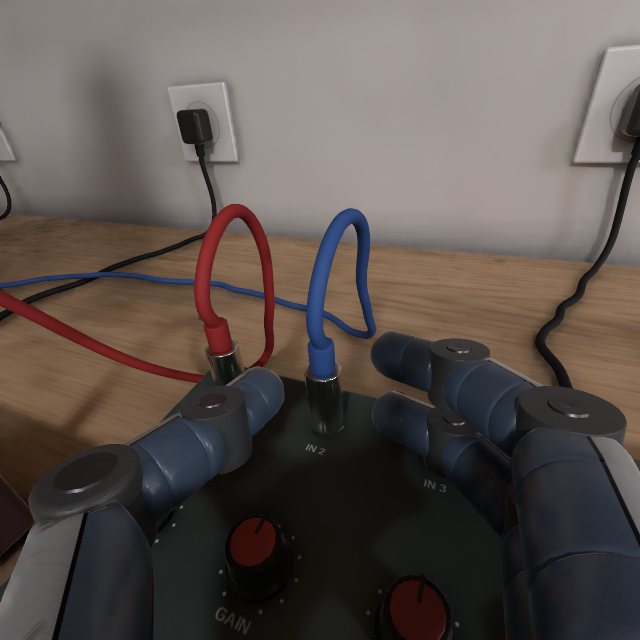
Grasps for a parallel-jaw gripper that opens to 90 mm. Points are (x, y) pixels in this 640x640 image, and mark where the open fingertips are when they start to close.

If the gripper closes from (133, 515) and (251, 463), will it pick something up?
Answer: No

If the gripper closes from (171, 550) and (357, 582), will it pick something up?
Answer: Yes

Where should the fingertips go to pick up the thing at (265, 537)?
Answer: [[189, 602], [322, 527]]

